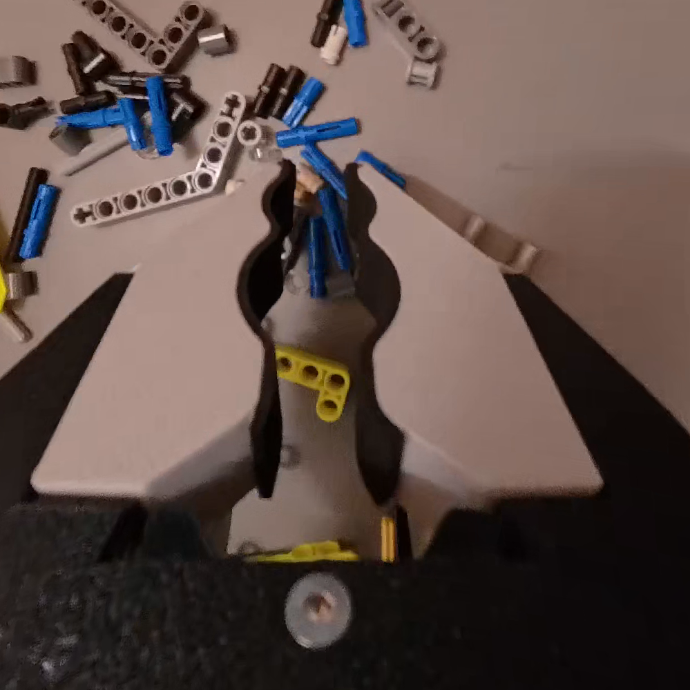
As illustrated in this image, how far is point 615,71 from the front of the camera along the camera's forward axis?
0.468 ft

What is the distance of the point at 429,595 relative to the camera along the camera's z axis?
58mm

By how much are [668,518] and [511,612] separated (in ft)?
0.079

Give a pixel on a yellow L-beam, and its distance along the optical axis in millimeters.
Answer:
(317,378), 166 millimeters

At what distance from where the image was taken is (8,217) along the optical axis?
0.171 m

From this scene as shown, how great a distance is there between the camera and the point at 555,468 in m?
0.072

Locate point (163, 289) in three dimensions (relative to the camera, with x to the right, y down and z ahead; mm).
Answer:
(-31, -11, 91)

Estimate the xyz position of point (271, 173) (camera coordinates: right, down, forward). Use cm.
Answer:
(-1.7, -4.0, 11.8)

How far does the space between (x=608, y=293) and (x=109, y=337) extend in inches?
5.25

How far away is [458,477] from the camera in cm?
7.1

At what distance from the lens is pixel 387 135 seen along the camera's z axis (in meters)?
0.153

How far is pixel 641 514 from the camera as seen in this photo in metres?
0.069

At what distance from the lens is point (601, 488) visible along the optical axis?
2.78 inches
